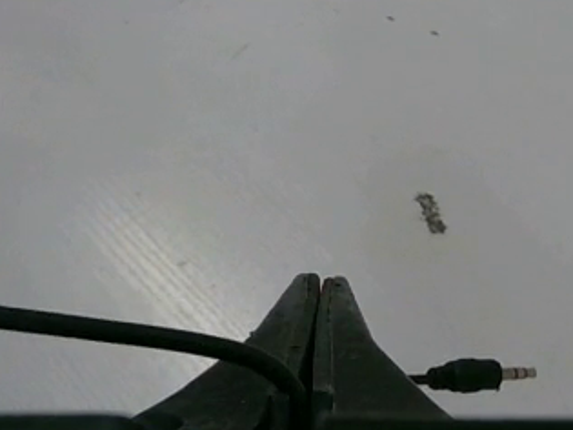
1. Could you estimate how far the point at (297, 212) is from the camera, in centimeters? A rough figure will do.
Looks like 44 cm.
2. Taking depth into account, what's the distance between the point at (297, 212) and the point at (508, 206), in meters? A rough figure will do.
The distance is about 0.13 m.
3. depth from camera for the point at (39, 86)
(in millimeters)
About 494 mm.
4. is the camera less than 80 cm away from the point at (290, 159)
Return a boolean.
true
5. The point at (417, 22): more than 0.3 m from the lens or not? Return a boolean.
true
